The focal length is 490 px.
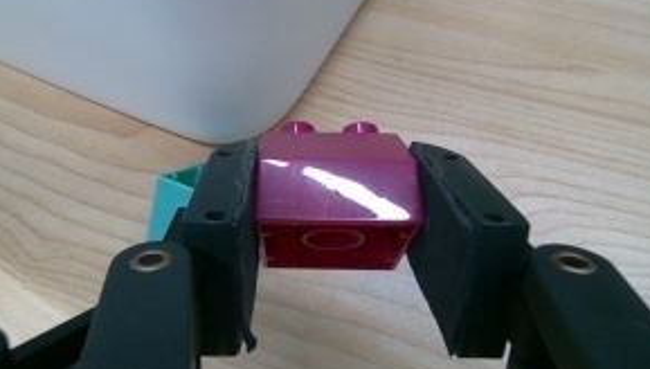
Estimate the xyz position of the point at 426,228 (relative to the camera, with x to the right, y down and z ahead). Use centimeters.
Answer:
(1.9, 0.8, 9.7)

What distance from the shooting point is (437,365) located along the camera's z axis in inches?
6.27

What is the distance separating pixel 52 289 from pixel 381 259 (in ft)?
0.446

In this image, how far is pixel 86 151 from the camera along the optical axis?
208mm

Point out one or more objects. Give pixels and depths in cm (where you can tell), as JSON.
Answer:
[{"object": "teal brick", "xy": [176, 201]}, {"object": "magenta brick", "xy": [336, 201], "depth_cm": 9.7}]

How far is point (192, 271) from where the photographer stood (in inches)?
2.79

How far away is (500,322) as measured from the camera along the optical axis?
0.083 m

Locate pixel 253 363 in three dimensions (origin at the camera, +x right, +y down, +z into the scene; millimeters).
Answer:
(-24, 59, 162)

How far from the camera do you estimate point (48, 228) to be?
19.1 cm

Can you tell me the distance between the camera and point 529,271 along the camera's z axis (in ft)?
0.249

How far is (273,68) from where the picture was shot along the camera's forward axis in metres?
0.167

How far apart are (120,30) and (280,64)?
54 mm

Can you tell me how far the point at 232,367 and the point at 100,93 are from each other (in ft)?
0.394

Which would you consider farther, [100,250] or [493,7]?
[493,7]

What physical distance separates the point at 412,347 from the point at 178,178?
0.097m

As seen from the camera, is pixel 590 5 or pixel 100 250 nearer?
pixel 100 250

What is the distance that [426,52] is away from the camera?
223mm
